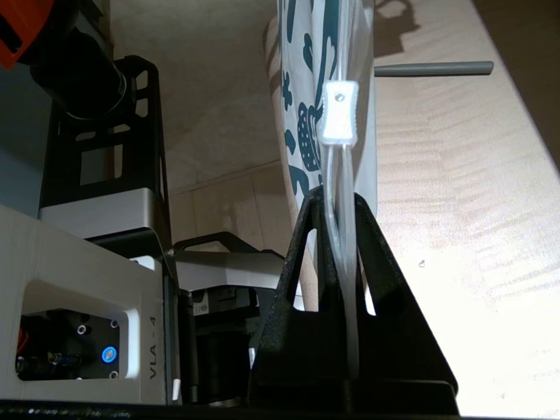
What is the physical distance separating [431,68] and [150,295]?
1.172 feet

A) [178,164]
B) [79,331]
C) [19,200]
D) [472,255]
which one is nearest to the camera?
[472,255]

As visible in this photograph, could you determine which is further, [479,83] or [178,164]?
[178,164]

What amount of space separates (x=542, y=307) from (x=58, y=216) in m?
0.50

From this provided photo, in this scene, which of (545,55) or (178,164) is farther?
(178,164)

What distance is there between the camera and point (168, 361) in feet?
1.34

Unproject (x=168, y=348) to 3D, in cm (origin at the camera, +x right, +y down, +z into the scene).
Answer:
(-12.1, 15.0, 41.5)

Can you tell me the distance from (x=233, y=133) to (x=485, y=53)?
1.10 m

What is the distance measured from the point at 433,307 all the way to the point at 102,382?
0.26 m

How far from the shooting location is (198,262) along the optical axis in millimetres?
920

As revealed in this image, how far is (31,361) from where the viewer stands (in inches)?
15.46

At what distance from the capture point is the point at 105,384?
0.30 m

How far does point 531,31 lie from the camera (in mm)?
330

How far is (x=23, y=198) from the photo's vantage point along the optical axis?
117.9cm

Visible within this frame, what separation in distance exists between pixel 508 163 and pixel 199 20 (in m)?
1.70

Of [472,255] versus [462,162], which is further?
[462,162]

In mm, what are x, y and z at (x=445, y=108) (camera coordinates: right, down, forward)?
(143, -87, 315)

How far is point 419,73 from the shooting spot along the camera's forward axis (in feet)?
1.09

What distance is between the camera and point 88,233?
45.2 centimetres

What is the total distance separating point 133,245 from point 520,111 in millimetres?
421

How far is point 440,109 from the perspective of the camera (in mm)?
316

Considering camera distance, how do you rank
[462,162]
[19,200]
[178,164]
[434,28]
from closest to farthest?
[462,162] → [434,28] → [19,200] → [178,164]

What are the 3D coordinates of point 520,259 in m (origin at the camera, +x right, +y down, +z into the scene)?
(0.170, 0.035, 0.256)
